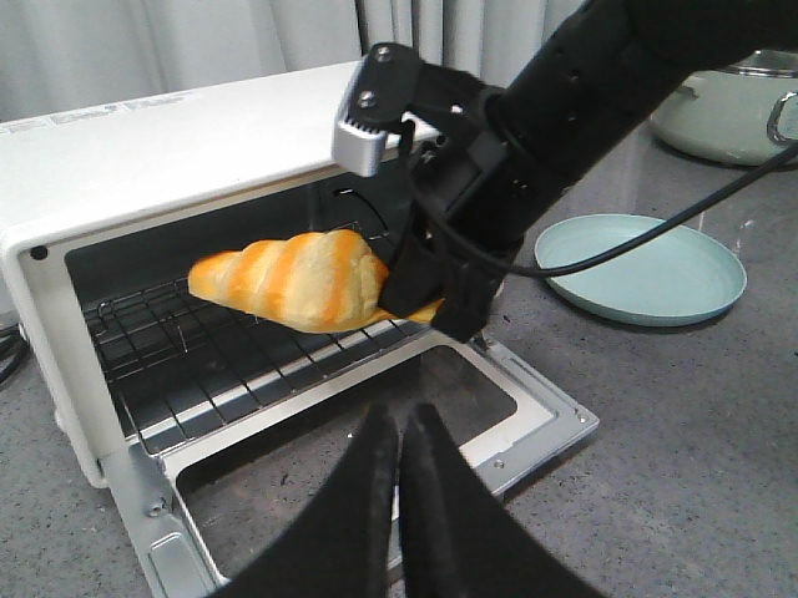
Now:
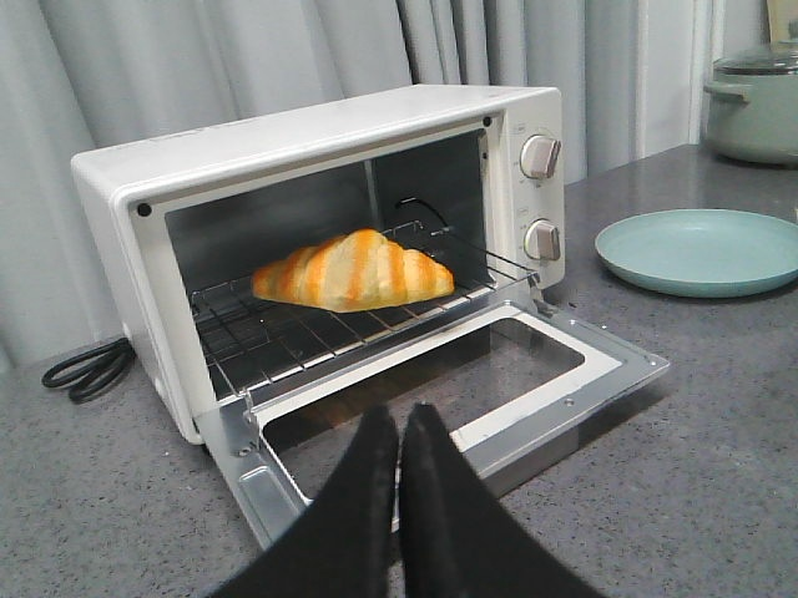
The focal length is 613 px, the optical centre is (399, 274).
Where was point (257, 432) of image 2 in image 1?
[169, 484]
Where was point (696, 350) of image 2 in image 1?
[622, 388]
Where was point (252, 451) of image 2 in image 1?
[164, 511]
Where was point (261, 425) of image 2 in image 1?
[174, 474]
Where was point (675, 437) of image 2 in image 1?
[596, 497]
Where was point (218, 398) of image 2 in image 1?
[126, 434]
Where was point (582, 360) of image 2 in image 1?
[514, 408]
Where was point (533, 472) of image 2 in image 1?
hidden
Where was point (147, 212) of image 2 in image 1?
[43, 255]
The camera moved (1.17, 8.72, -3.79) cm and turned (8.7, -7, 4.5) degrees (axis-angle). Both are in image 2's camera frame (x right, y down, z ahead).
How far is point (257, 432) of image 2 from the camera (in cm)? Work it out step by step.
Match in image 1: (169, 484)
Lens distortion: small
Corrected for the turn = (169, 484) rotated by (-8.7, 7, -4.5) degrees = (260, 600)
Shift in y = 600 − 432 = 168 px
Pixels from centre = 600 − 274 = 326 px
Depth = (focal length × move down − pixels from centre × move ahead) ÷ shift = (613 × 8.72 − 326 × (-3.79)) ÷ 168 = (5345.36 − (-1235.54)) ÷ 168 = 6580.9 ÷ 168 = 39.2 cm
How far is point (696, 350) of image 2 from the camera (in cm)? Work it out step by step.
Match in image 1: (622, 388)
Lens distortion: small
Corrected for the turn = (622, 388) rotated by (-8.7, 7, -4.5) degrees = (736, 474)
Shift in y = 474 − 350 = 124 px
Pixels from centre = 474 − 274 = 200 px
Depth = (focal length × move down − pixels from centre × move ahead) ÷ shift = (613 × 8.72 − 200 × (-3.79)) ÷ 124 = (5345.36 − (-758)) ÷ 124 = 6103.36 ÷ 124 = 49.2 cm
